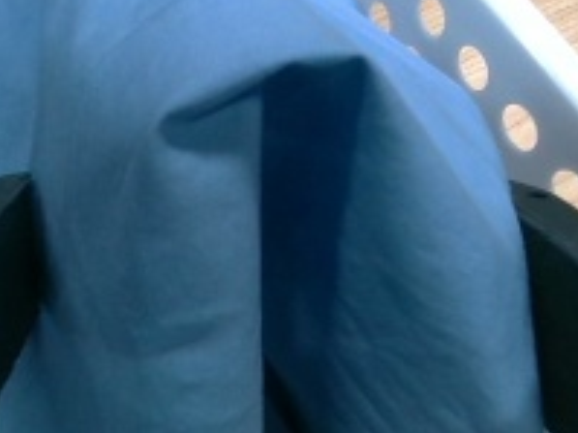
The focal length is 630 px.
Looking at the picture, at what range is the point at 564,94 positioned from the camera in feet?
0.344

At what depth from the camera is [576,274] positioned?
0.251ft

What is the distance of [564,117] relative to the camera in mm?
107

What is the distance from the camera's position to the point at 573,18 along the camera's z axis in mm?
204

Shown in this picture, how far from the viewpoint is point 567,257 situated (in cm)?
7.8

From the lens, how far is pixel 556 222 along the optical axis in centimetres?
8.4

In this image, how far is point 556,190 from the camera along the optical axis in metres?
0.115

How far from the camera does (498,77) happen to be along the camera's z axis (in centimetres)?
11.7

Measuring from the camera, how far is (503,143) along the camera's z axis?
0.122 metres
